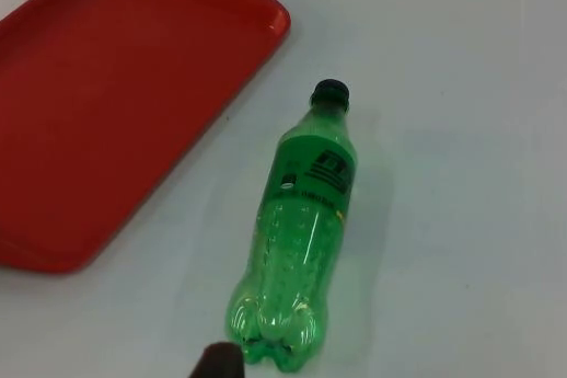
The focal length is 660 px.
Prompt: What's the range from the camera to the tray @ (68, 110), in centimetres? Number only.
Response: 58.7

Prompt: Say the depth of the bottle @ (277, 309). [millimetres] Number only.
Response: 401

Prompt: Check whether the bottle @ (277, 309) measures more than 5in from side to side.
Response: No.

